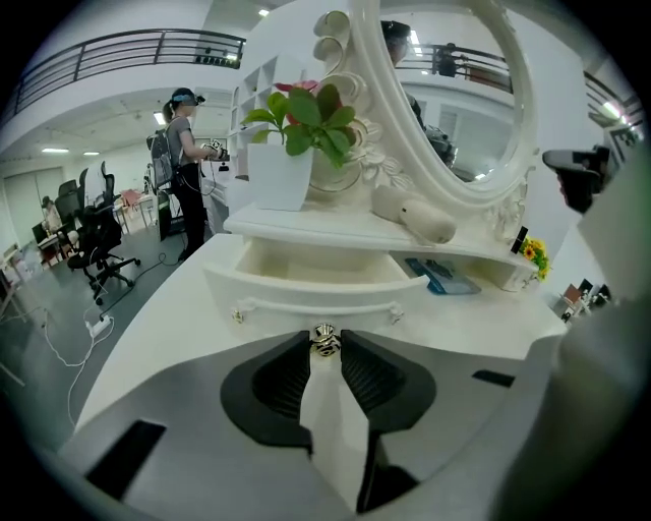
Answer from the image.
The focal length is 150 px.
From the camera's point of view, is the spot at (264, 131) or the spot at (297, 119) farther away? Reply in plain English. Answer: That's the spot at (264, 131).
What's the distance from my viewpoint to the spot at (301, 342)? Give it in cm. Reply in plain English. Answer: The depth is 8.4 cm.
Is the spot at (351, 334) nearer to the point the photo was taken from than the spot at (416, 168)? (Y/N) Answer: Y.
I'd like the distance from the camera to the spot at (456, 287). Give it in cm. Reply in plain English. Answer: Depth: 23.8 cm.
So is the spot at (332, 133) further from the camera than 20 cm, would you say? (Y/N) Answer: N.
